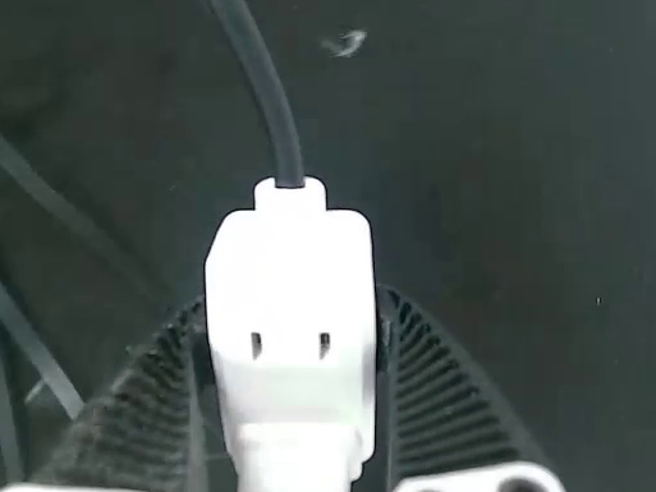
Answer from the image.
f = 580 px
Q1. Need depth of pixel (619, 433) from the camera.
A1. Pixel (619, 433) sits about 300 millimeters away.

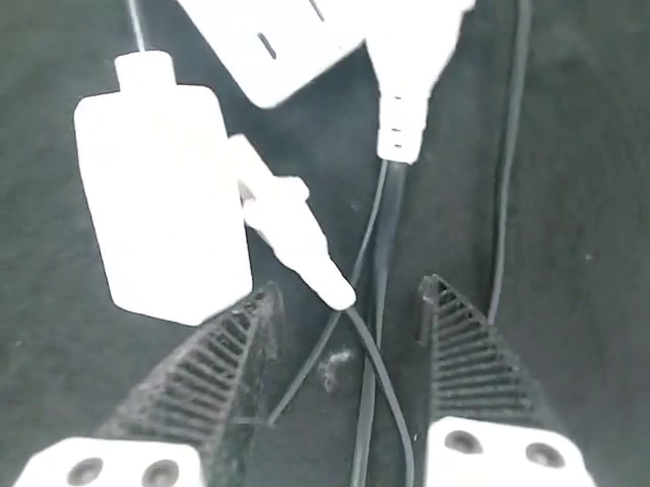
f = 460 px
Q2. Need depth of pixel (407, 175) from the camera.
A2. Pixel (407, 175) sits about 126 millimeters away.

